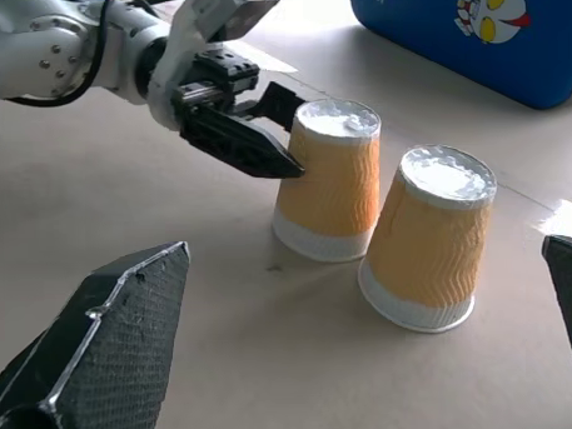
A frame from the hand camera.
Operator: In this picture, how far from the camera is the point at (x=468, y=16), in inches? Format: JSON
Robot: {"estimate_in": 22.0}
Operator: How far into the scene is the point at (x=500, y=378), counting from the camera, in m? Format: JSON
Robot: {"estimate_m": 0.252}
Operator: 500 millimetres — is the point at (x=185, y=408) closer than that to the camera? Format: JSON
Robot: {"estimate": true}
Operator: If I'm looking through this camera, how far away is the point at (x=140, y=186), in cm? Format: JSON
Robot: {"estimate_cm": 37.3}
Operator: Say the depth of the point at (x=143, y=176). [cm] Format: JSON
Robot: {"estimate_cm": 38.4}
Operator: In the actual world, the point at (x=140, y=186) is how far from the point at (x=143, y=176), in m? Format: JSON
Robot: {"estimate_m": 0.014}
